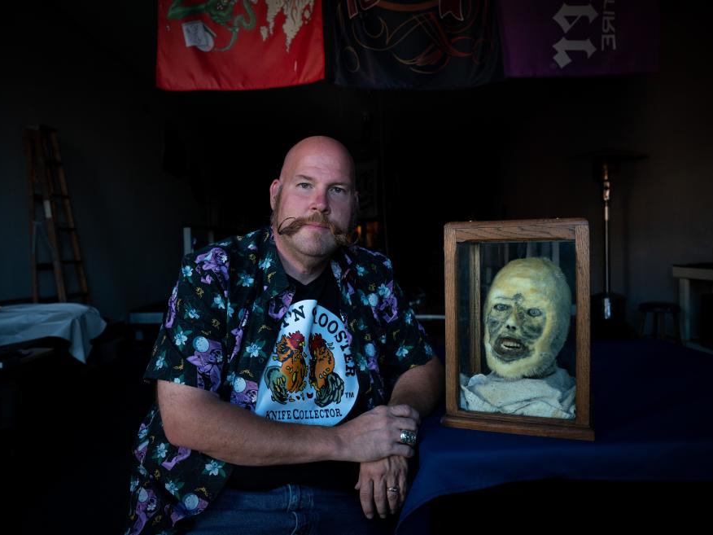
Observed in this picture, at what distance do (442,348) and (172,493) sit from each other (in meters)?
0.91

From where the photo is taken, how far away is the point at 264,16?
2.52 m

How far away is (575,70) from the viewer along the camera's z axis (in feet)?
8.19

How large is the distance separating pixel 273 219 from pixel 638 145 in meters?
4.58

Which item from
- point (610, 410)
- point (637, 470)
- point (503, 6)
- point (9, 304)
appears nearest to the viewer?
point (637, 470)

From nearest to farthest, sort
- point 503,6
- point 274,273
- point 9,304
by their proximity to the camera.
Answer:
point 274,273 → point 503,6 → point 9,304

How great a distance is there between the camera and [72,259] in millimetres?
4446

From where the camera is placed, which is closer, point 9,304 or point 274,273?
point 274,273

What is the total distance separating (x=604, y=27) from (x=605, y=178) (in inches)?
91.7

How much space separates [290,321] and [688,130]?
4317 millimetres

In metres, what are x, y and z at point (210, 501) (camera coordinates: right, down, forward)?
(-0.32, 0.52, 1.07)

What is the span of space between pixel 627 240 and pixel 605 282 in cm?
72

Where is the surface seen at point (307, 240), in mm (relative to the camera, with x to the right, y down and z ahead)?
(-127, -69, 1242)

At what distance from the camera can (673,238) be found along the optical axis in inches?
170

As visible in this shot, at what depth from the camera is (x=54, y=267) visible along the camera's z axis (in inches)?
156

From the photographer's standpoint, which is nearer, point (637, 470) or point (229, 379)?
point (637, 470)

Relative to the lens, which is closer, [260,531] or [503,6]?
[260,531]

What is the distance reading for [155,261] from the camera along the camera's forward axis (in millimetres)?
6074

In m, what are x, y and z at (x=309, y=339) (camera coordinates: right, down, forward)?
(-0.12, 0.18, 1.22)

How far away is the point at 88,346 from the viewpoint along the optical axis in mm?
3397

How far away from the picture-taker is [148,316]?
5075mm

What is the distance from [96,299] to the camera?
15.8 feet

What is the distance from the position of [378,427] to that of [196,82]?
2205 millimetres
